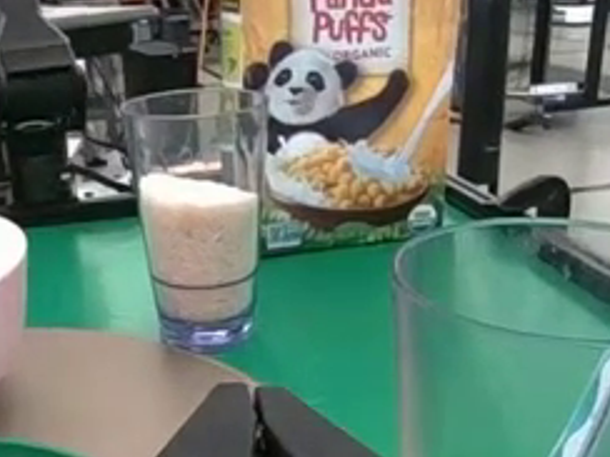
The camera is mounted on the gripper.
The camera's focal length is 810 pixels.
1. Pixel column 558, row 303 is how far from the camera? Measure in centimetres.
26.6
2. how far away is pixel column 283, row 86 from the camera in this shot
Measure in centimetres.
63.2
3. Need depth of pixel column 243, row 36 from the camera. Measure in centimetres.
61.5
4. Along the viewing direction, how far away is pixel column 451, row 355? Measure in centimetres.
20.7
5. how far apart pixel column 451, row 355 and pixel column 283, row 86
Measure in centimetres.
45.1
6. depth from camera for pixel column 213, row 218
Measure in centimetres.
46.3
